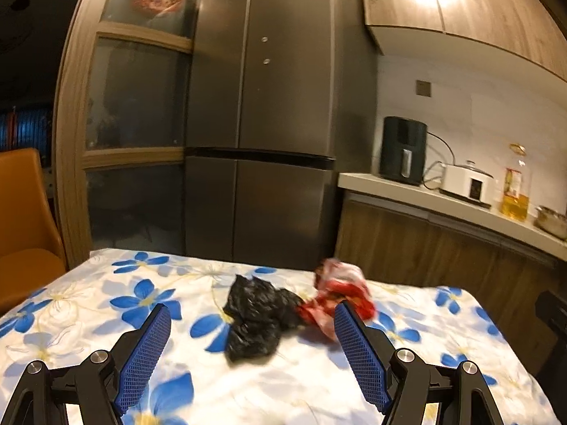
**Question:** Does moving the black plastic bag seen at [261, 311] to where the steel refrigerator is mean moving it farther from the camera or closer to the camera?
**Answer:** farther

**Question:** Would a 4.9 centimeters gap between the fingers be too small for the black plastic bag seen at [261, 311]? Write 1 for yes and 0 for no.
**Answer:** 1

**Question:** If you start at the steel refrigerator and move toward the black plastic bag seen at [261, 311] in the picture, do you go down or up?
**Answer:** down

